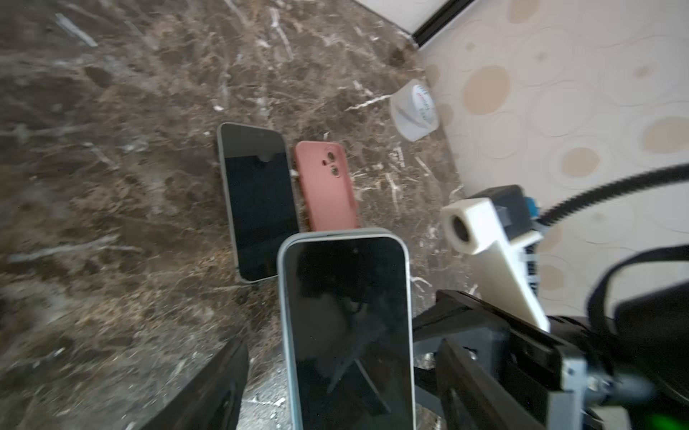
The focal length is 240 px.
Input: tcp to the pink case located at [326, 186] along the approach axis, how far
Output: The remaining forward travel before the fingers are even with the pink case located at [326, 186] is 9.0 in.
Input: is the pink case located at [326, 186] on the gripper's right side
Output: no
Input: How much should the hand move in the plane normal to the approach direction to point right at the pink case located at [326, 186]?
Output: In the tool frame, pointing the fingers straight at the pink case located at [326, 186] calls for a shift of 0.8 in left and 0.8 in down.
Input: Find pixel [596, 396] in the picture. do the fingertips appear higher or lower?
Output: The fingertips are higher in the picture.
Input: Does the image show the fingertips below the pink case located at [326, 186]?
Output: Yes.
